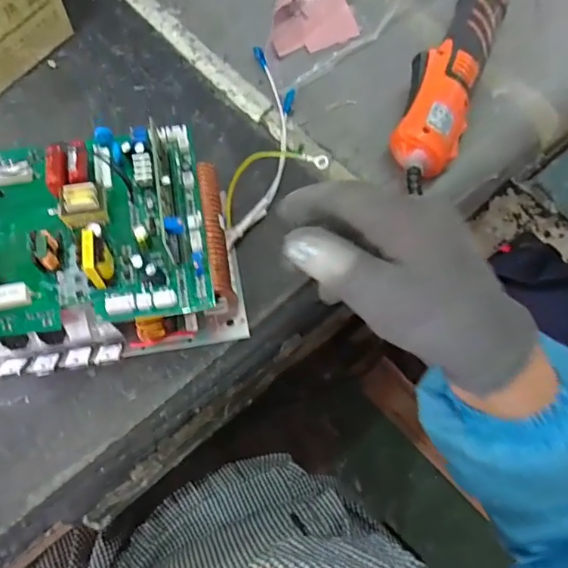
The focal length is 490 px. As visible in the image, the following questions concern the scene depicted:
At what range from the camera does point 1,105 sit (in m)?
0.437

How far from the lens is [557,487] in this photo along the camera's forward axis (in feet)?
0.989

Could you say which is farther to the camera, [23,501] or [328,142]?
[328,142]

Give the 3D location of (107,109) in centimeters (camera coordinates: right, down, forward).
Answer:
(-16.5, -16.2, 44.4)

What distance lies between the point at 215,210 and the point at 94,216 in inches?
3.74

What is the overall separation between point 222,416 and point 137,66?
335 millimetres

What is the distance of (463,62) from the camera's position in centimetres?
42.8

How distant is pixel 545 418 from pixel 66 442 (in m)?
0.307

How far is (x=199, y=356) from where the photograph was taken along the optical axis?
0.365m

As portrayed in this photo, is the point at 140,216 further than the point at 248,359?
No

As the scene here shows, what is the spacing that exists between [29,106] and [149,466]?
0.341 meters

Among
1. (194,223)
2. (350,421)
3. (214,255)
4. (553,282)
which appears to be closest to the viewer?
(194,223)

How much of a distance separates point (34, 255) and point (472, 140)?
37.1 centimetres

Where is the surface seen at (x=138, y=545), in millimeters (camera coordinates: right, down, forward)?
(-141, 252, 455)

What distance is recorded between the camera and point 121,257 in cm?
28.5

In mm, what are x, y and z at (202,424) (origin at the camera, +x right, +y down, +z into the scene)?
(-63, 107, 368)

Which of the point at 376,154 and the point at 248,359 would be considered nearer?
the point at 248,359

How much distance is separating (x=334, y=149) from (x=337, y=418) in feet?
2.765

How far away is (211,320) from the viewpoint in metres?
0.373

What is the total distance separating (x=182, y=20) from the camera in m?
0.488

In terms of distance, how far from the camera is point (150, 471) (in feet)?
1.167

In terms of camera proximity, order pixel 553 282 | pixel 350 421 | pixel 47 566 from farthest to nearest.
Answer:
1. pixel 350 421
2. pixel 553 282
3. pixel 47 566

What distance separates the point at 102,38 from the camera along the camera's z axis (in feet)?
1.551
